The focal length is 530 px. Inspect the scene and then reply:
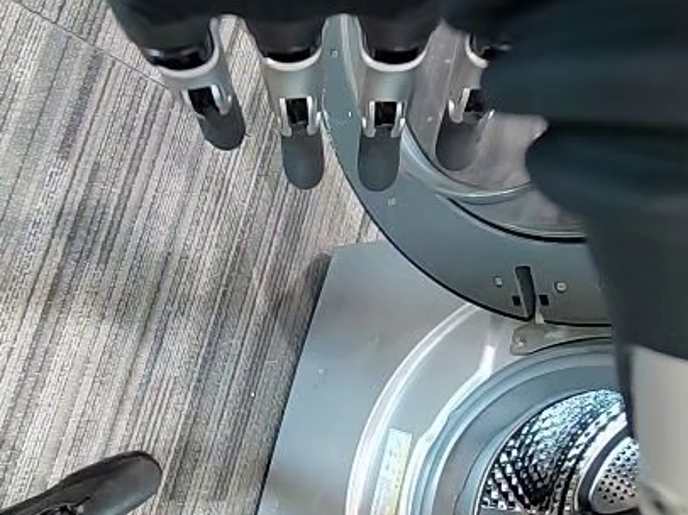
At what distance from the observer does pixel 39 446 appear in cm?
51.6

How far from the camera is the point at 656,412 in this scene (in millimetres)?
73

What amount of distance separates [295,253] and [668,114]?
0.645 meters

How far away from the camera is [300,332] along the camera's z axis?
0.686 m

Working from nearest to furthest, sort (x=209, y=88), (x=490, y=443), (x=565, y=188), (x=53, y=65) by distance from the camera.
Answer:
(x=565, y=188) < (x=209, y=88) < (x=490, y=443) < (x=53, y=65)

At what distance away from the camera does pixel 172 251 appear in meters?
0.600

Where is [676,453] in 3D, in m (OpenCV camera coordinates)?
(0.048, 0.028, 0.074)

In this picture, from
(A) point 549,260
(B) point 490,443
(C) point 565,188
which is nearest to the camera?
(C) point 565,188

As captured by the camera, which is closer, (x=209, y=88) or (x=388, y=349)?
(x=209, y=88)

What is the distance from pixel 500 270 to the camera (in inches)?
16.65

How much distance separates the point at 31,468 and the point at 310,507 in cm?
27.7

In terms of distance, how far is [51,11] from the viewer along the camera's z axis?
1.794ft

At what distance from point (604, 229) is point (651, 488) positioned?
1.91 inches

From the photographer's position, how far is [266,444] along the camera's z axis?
0.646 meters

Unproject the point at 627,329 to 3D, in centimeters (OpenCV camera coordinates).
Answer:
(3.8, 1.0, 7.0)

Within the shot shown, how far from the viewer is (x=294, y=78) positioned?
0.447 ft

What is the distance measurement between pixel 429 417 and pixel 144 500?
0.318 metres

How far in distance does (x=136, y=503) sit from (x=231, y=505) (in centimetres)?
12.0

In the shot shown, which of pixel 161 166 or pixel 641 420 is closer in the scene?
pixel 641 420

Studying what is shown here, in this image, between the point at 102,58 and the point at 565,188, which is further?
the point at 102,58

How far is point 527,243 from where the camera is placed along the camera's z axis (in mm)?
401

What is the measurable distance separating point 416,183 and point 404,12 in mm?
358

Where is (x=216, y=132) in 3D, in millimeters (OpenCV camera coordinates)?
(-38, -37, 163)
